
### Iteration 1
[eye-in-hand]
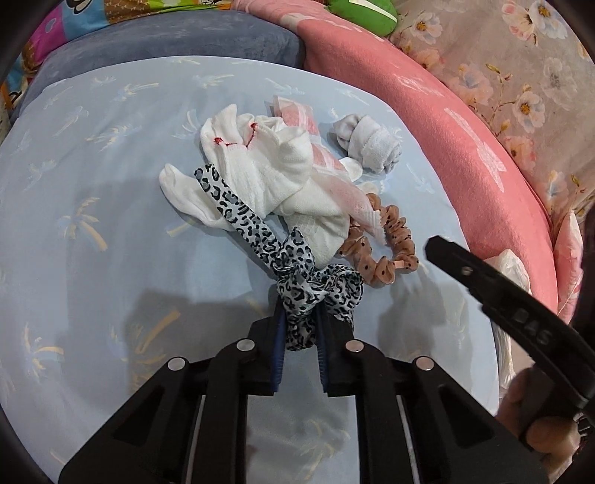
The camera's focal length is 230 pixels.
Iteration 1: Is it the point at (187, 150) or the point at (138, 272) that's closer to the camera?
the point at (138, 272)

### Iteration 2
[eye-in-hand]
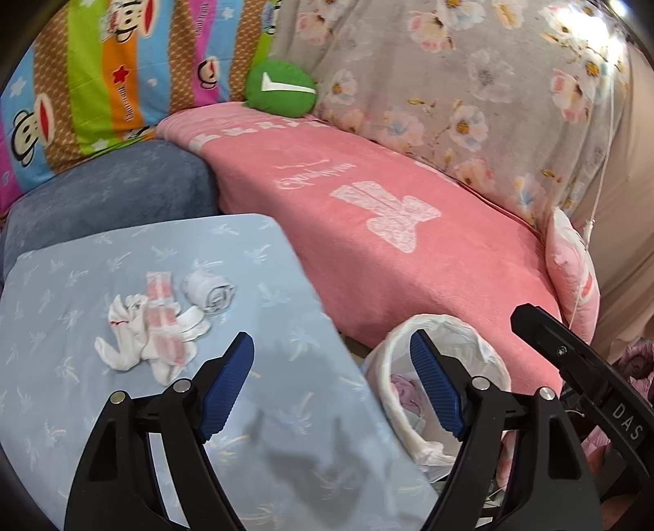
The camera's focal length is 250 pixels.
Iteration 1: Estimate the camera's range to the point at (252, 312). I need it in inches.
roughly 4.8 inches

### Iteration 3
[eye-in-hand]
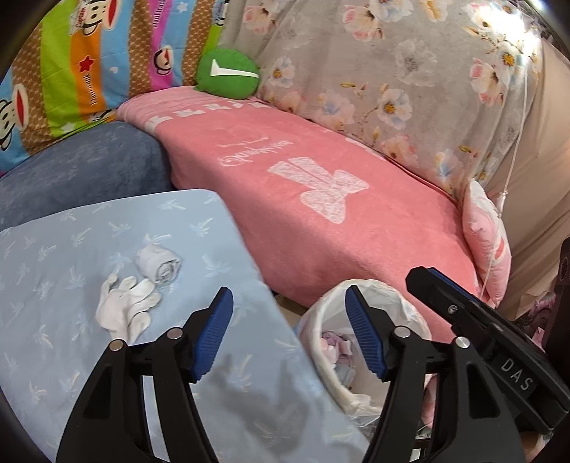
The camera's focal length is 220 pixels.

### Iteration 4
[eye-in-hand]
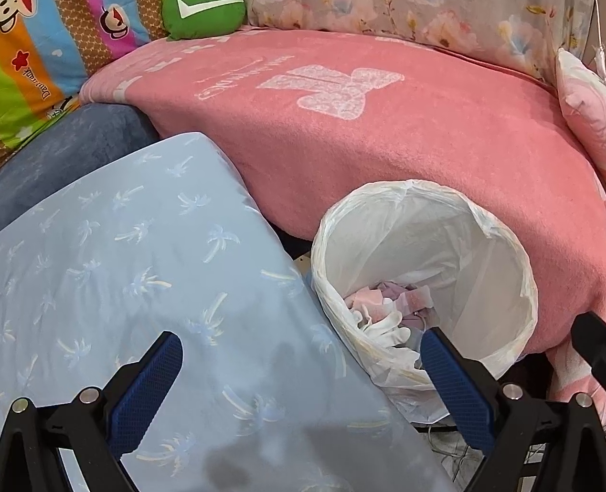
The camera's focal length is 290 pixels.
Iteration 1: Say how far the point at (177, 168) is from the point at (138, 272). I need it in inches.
roughly 3.1 inches
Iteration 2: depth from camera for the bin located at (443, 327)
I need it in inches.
roughly 15.5 inches
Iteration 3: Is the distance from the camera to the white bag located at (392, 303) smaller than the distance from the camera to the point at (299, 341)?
no
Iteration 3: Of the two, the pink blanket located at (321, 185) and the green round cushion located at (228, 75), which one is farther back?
the green round cushion
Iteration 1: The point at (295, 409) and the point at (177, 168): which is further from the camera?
the point at (177, 168)
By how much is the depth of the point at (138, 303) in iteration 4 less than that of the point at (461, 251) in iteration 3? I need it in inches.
10.5 inches
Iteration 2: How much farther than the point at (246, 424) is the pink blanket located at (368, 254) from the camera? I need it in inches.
roughly 8.9 inches
